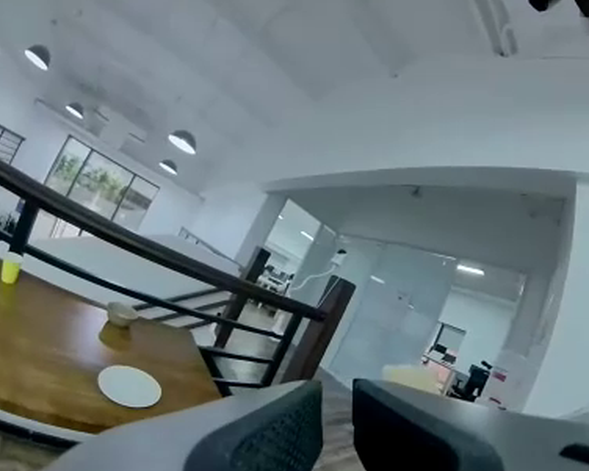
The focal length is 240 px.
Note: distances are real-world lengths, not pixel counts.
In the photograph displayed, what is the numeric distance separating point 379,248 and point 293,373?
314.4 centimetres

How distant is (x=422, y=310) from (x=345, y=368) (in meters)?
1.606

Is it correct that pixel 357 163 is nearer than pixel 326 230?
Yes

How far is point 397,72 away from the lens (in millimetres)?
2429

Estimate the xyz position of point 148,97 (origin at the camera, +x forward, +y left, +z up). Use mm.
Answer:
(4652, 3224, 3017)

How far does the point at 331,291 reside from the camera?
5.534 ft

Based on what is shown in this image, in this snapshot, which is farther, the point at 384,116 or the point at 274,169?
the point at 274,169

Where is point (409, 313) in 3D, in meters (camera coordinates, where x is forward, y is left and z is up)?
(3.162, -1.716, -1.166)

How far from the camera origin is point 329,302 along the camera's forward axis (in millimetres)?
1644

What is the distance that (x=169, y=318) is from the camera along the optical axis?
241.9cm

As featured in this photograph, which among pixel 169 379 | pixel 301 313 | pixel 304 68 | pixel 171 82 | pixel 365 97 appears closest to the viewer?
pixel 169 379

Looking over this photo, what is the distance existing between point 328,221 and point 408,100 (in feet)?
9.671

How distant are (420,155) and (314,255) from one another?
3412mm

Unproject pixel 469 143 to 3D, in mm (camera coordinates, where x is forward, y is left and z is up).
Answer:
(1370, -1189, 697)

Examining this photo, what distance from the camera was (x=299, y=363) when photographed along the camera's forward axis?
1542 millimetres

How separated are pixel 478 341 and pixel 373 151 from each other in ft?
13.862

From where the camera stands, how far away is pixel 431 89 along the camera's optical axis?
1.906m

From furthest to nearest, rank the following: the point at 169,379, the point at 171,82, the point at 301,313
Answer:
the point at 171,82 > the point at 301,313 > the point at 169,379

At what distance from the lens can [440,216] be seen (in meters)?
3.210

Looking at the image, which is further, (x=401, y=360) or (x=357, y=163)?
(x=401, y=360)

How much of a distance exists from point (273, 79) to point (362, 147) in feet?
7.418

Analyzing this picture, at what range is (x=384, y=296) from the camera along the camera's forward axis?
3.598 m

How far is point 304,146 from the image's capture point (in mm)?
3123
